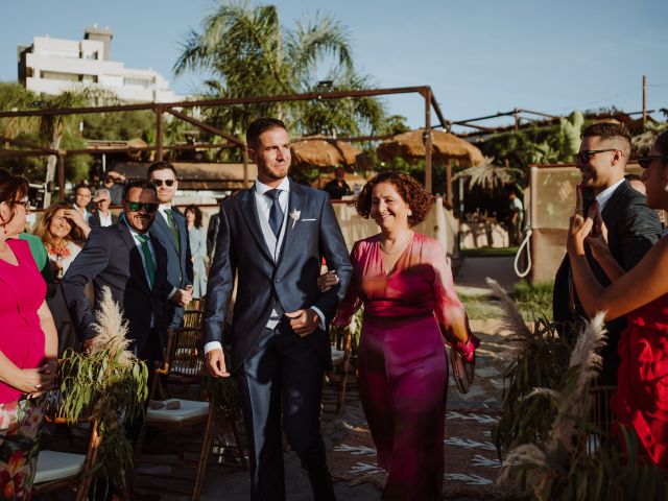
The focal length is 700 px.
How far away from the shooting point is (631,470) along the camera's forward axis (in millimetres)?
2045

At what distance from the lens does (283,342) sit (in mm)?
3621

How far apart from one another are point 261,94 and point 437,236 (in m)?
10.3

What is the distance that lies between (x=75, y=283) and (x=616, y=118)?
24.7 m

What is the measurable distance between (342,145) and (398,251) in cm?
1386

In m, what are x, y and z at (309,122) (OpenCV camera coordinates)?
(-0.73, -3.81, 20.91)

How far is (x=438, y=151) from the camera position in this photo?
15766 millimetres

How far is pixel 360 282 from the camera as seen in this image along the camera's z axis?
405 cm

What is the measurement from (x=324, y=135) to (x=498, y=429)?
60.2 feet

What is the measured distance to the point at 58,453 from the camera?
12.1ft

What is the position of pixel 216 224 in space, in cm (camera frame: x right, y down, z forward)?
(-204, -44, 1219)

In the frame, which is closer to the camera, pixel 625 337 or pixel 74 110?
pixel 625 337

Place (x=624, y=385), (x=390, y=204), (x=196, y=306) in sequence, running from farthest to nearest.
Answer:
(x=196, y=306), (x=390, y=204), (x=624, y=385)

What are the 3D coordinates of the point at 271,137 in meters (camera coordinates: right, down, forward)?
(-0.33, -0.60, 3.72)

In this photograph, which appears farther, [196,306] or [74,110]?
[74,110]

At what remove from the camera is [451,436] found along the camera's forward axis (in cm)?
587

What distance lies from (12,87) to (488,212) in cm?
3368

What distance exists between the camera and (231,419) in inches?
187

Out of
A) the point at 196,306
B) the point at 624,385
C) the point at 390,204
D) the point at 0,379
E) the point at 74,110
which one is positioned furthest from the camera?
the point at 74,110

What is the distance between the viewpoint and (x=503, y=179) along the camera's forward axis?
28.1 m

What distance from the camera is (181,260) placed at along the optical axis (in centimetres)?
529

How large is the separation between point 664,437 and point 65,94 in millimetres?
27519
